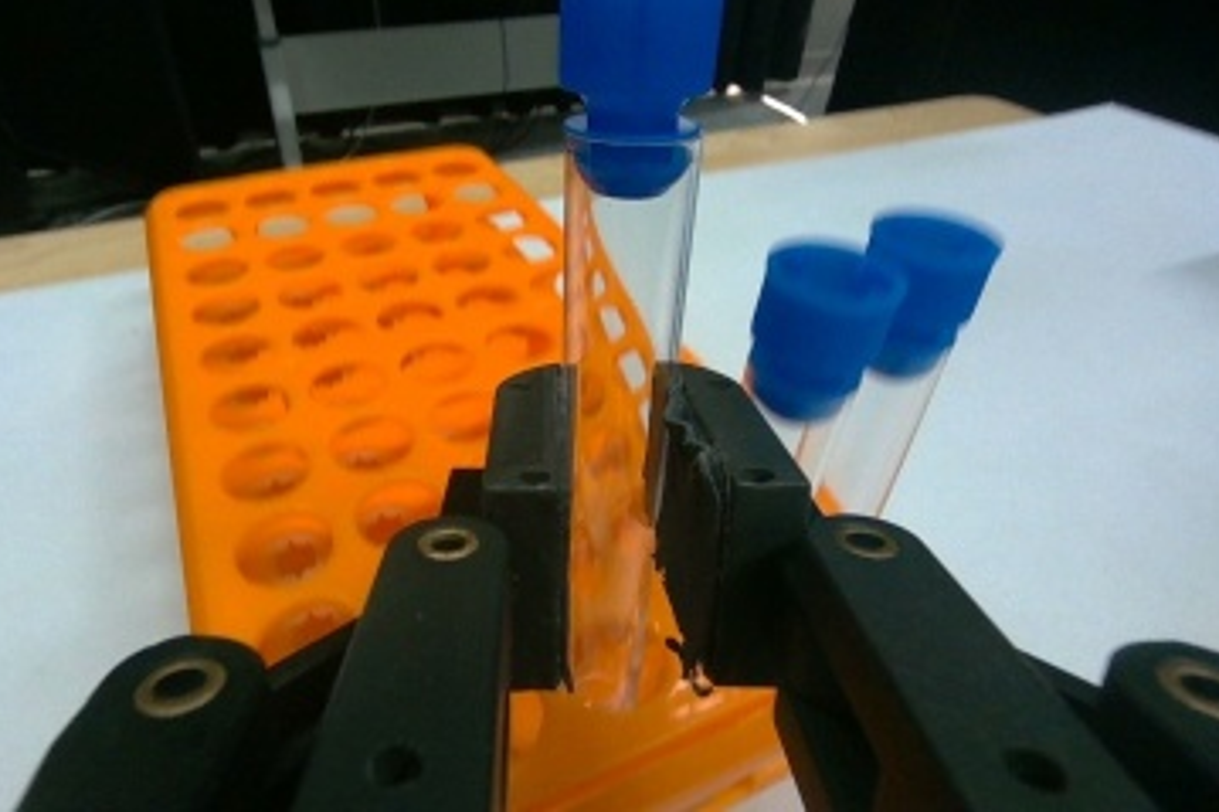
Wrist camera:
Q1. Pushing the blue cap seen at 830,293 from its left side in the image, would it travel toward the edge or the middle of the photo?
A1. the edge

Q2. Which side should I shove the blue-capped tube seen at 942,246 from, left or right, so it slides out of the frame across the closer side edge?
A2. left

